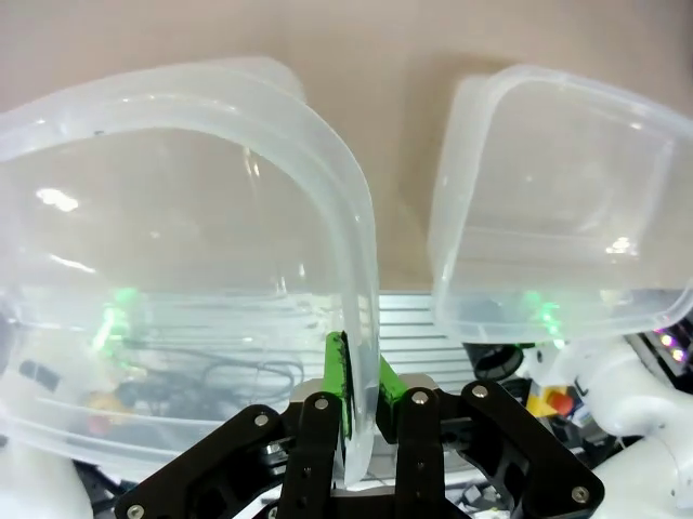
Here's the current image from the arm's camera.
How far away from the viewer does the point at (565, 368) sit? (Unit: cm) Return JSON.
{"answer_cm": 55.0}

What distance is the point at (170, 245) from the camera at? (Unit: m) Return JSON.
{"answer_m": 0.291}

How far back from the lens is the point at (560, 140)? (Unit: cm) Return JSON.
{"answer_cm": 31.0}

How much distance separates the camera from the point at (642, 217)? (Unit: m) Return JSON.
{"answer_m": 0.365}

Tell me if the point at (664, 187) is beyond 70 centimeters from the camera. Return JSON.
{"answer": false}

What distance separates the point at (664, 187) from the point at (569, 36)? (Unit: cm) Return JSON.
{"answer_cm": 22.5}

